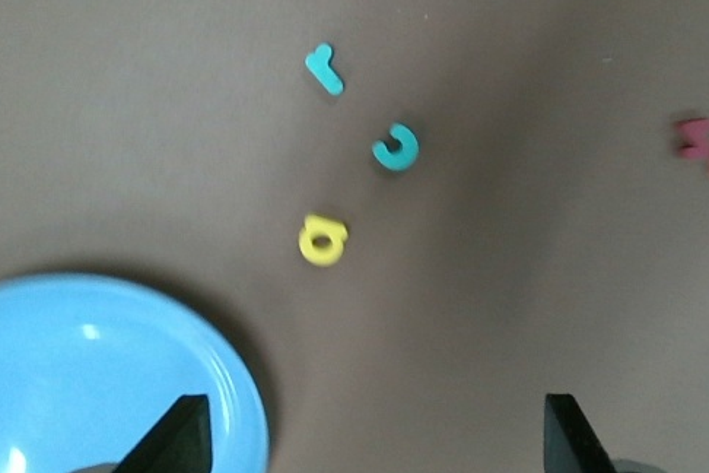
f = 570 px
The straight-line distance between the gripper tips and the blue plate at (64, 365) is 9 in.
